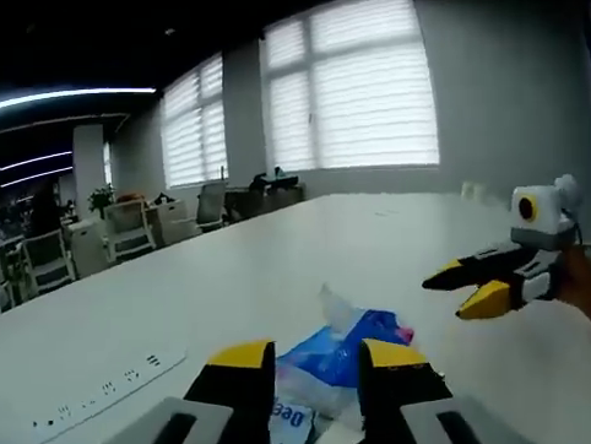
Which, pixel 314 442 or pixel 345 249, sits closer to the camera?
pixel 314 442

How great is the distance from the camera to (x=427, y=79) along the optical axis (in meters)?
1.585

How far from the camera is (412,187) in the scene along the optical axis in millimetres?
1871

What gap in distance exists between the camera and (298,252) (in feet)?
2.275

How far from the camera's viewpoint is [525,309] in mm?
261

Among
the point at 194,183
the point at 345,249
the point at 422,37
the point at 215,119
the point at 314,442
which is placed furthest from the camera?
the point at 194,183

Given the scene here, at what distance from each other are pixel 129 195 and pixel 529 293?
11.016 ft

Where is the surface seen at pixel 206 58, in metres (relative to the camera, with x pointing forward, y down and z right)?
(2.982, -2.285, -1.315)

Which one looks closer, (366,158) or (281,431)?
(281,431)

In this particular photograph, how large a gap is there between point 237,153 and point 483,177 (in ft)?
8.252

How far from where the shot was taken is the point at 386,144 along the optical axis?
1.924 meters

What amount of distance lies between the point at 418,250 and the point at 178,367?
0.559 meters

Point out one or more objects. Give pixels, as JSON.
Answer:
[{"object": "white power strip", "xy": [107, 390]}]

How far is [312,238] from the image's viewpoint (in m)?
0.799

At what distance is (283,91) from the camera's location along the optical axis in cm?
235.3

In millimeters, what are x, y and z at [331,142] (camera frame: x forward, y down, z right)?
(2203, -699, 311)

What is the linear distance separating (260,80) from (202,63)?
1.384 meters

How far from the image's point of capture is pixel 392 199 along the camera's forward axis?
1345 mm
